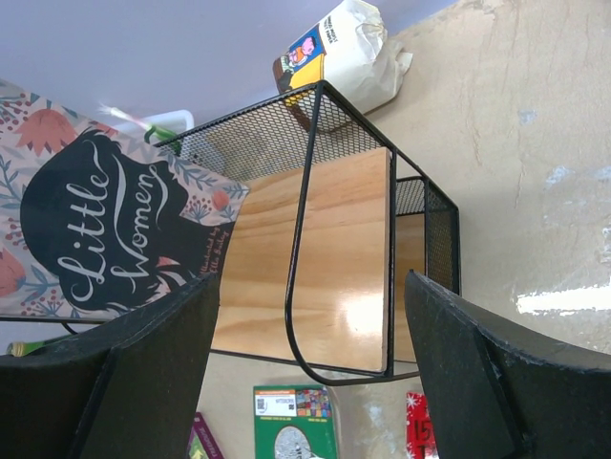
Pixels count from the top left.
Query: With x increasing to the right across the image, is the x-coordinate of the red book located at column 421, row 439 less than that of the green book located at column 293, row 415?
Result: no
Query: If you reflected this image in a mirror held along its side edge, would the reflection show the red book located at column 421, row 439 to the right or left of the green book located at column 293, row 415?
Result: left
